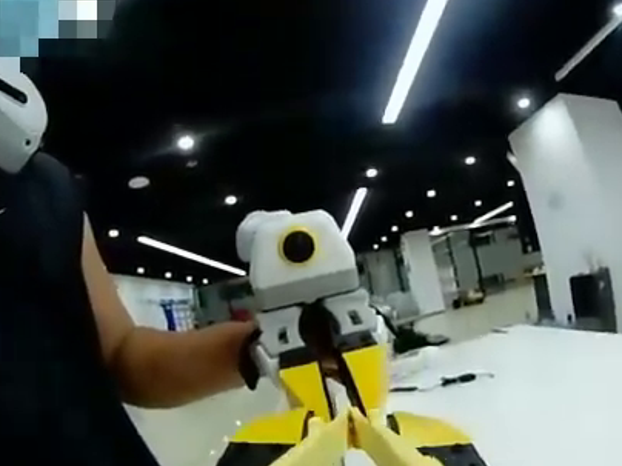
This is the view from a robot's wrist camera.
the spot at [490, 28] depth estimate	1.86 metres.
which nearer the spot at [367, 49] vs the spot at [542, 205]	The spot at [367, 49].
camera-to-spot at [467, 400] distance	0.86 metres.
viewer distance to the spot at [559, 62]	2.05 metres.
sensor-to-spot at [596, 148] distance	2.04 metres.
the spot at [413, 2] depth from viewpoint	1.72 metres.
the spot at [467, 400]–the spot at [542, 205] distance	2.85 metres.
